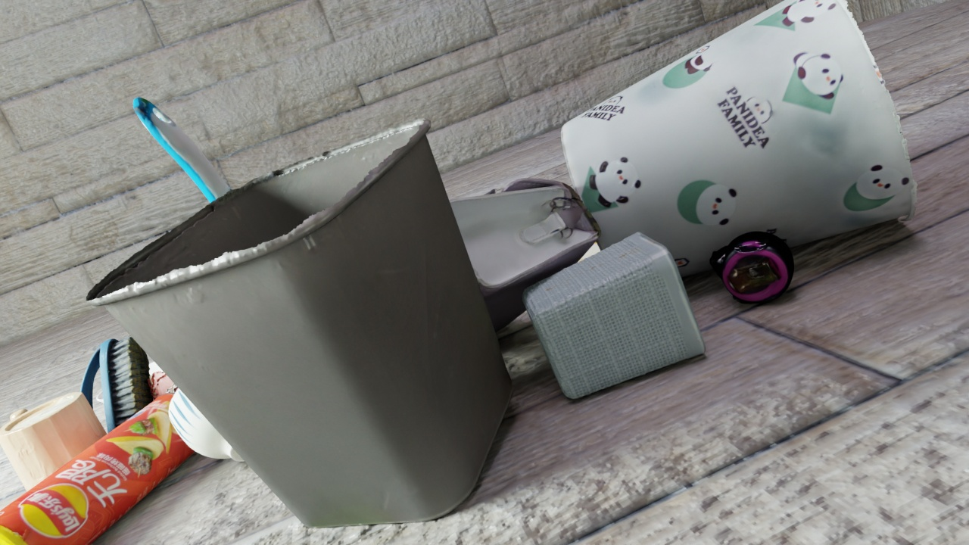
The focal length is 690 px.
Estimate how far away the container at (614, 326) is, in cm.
54.8
